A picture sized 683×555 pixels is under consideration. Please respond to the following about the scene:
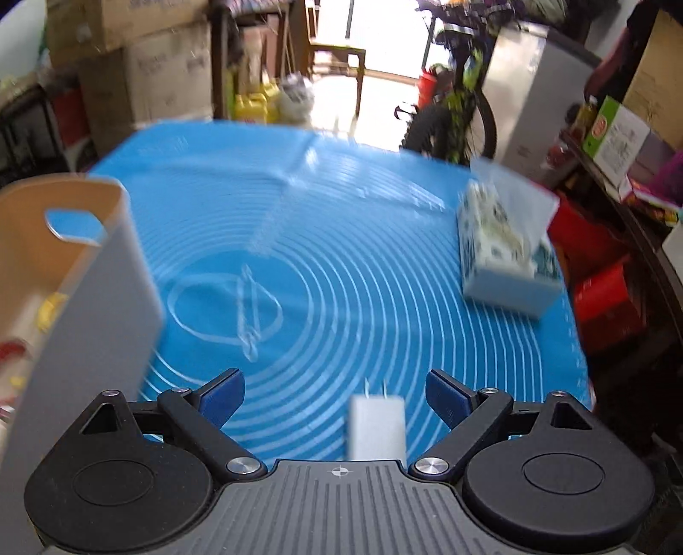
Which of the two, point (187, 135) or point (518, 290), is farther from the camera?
point (187, 135)

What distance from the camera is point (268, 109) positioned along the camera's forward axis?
1.233m

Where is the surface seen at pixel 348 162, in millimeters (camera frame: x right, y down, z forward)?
(13, -185, 400)

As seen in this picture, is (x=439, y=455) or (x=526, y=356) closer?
(x=439, y=455)

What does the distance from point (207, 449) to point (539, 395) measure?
259 mm

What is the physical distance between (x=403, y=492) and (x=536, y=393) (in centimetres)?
23.5

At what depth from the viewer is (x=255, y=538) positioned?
0.128 feet

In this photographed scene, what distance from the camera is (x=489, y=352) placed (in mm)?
244

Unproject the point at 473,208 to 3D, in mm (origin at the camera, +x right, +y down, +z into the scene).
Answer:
(133, -92, 290)

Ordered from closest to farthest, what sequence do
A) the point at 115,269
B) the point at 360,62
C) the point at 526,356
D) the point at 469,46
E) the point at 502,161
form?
the point at 115,269 < the point at 526,356 < the point at 469,46 < the point at 502,161 < the point at 360,62

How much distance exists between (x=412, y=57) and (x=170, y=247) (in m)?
3.000

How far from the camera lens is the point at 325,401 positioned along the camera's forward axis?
208mm

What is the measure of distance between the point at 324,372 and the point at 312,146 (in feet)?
1.111

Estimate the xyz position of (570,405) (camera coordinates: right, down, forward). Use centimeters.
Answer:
(7.0, 3.2, 7.4)

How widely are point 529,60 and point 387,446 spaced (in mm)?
1425

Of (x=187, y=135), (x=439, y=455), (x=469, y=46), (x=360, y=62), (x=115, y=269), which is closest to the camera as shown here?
(x=439, y=455)

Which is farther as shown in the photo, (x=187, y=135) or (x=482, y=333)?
(x=187, y=135)

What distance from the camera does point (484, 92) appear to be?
4.502 ft

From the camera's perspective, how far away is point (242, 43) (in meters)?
0.962

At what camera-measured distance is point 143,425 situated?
0.258ft

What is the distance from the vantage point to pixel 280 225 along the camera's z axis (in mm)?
309

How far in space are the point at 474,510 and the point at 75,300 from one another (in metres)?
0.159
